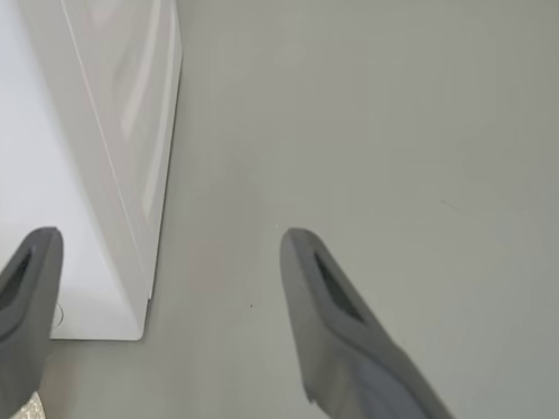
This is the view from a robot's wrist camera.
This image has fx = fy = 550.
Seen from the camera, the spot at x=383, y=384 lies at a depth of 0.080 meters.
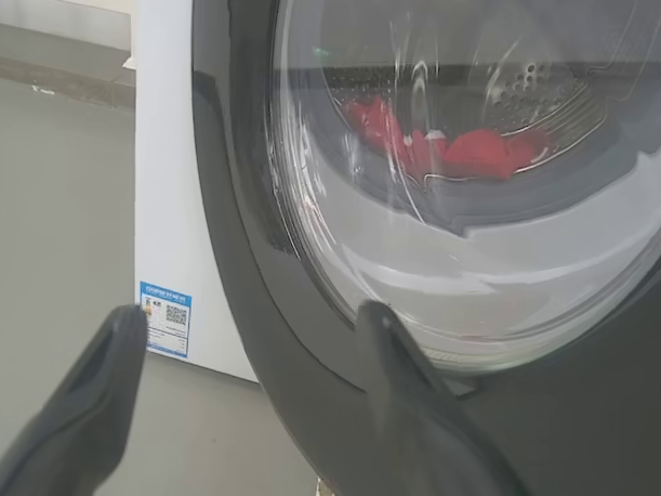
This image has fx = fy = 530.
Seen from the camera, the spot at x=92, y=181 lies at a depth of 1.044 meters.
